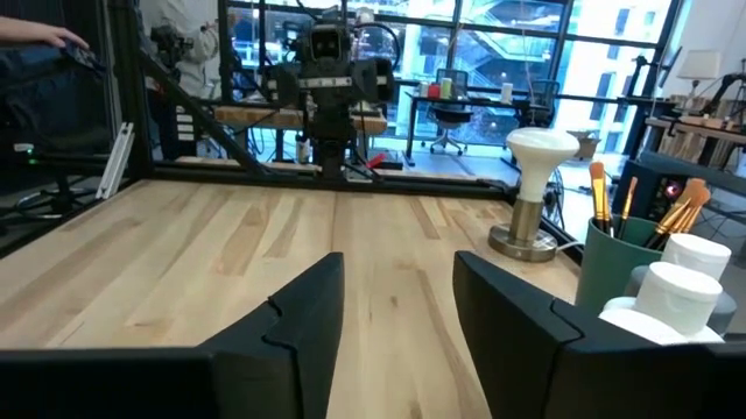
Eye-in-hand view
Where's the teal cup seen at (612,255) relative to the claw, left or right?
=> I'd say right.
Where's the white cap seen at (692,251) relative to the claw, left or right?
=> I'd say right.
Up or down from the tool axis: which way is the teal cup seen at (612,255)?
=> To aim directly at the teal cup seen at (612,255), the end effector must shift, in its own frame, down.
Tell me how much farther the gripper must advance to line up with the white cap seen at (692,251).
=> 3.4 in.
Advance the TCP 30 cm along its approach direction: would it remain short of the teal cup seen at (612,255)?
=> No
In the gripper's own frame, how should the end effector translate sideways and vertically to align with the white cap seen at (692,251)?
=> Shift 6.4 in to the right and 1.5 in down.
